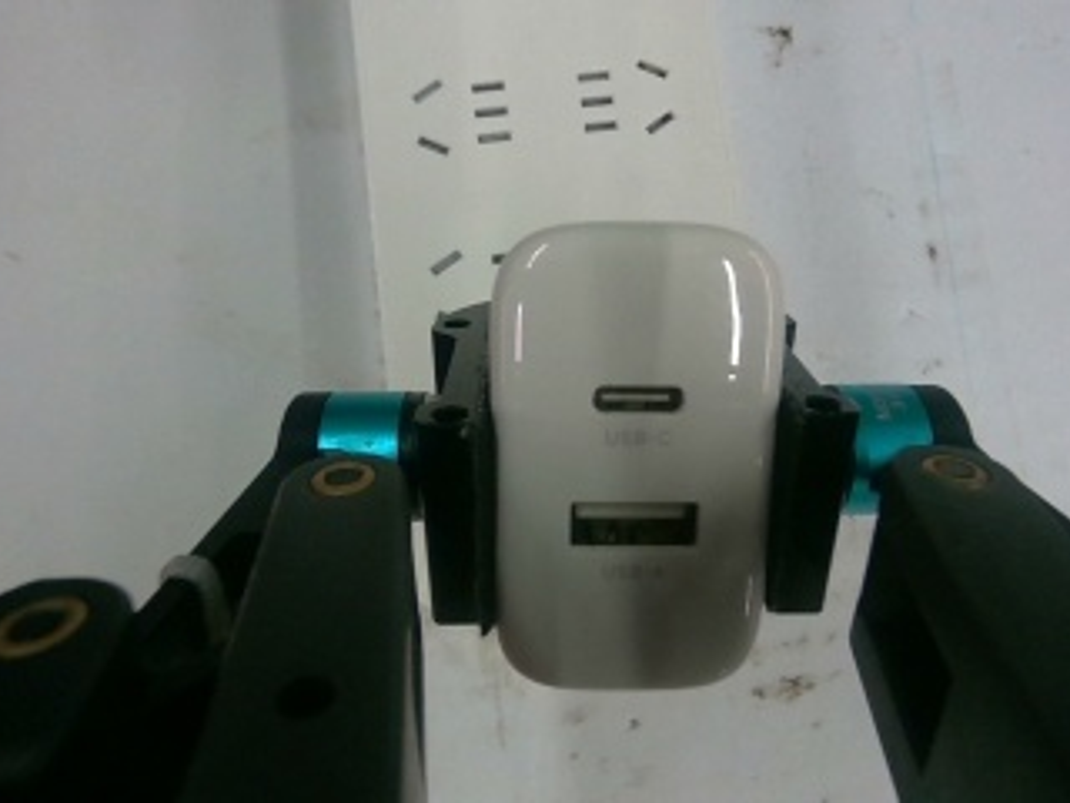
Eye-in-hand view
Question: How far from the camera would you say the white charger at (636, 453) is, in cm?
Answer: ~8.9 centimetres

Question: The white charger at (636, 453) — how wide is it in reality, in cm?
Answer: ~3.4 centimetres

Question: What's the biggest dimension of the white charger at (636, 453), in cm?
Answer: ~5.9 centimetres

